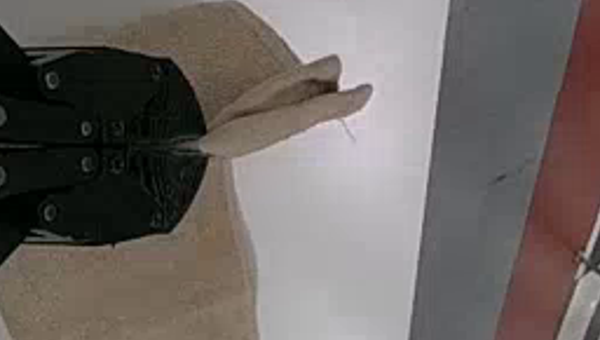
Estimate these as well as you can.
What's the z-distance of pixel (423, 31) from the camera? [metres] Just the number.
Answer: 0.44
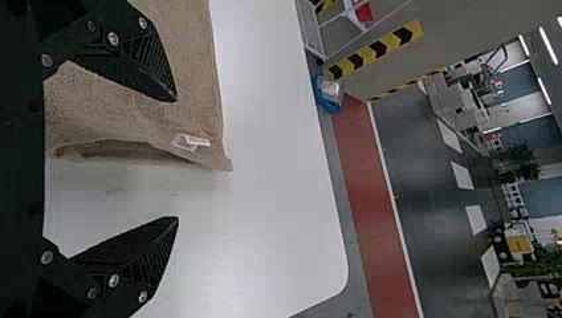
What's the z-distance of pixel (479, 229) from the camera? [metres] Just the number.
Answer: 6.18
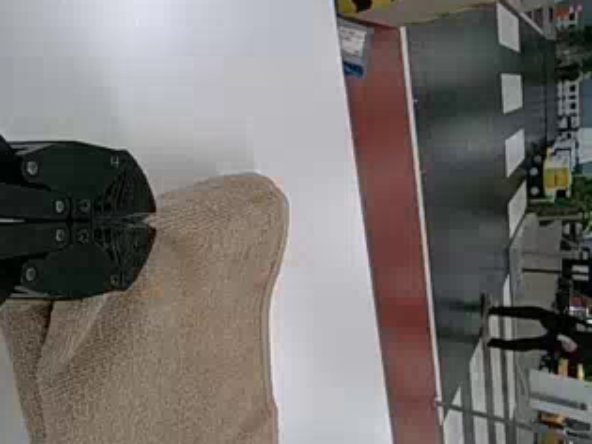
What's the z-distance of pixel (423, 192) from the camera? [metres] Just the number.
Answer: 3.11
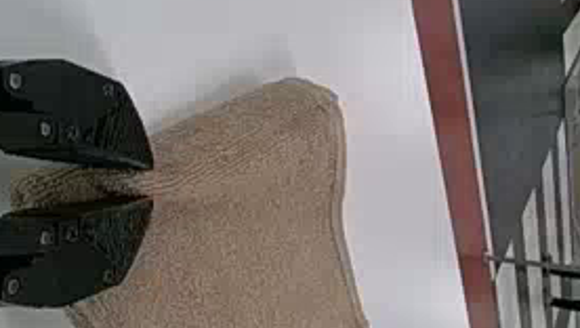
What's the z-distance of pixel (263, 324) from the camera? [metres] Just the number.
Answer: 0.29
